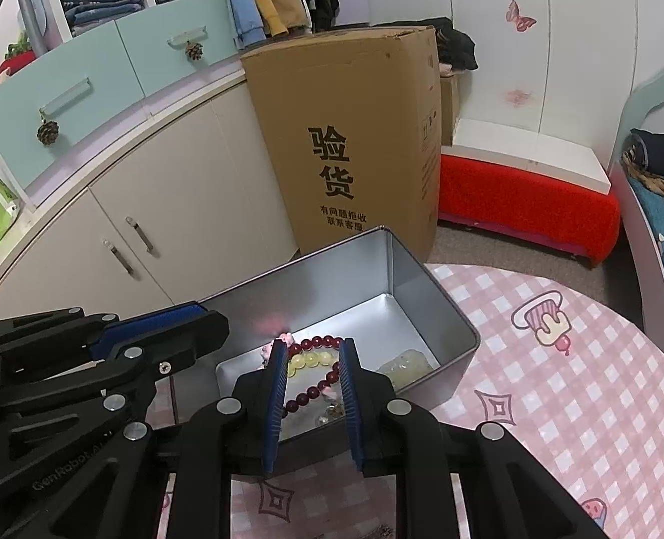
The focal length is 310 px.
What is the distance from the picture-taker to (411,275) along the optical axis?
17.5cm

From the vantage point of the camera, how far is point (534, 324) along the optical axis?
0.621 feet

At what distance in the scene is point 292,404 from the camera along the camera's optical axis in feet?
0.568

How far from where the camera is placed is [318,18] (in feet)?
2.899

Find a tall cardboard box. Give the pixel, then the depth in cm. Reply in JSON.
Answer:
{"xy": [353, 136], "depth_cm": 70.5}

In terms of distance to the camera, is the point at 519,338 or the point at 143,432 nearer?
the point at 143,432

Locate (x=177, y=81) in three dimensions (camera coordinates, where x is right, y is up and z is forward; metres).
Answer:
(-0.399, 0.500, 0.630)

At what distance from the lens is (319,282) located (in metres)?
0.194

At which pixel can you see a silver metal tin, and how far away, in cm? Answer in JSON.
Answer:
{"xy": [418, 280], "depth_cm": 17.0}

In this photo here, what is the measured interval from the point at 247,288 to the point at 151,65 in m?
0.748

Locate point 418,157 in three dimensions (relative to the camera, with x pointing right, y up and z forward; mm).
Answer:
(211, 271, 698)

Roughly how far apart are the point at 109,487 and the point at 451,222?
54.20 inches

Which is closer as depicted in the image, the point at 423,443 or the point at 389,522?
the point at 423,443

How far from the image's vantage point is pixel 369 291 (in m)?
0.222

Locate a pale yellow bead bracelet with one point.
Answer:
[306,360]

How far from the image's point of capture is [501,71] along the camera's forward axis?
91.9 cm

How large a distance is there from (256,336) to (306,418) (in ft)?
0.221

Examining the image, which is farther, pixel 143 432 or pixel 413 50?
pixel 413 50

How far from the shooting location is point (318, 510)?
0.137 m

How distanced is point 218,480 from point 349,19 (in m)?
1.411
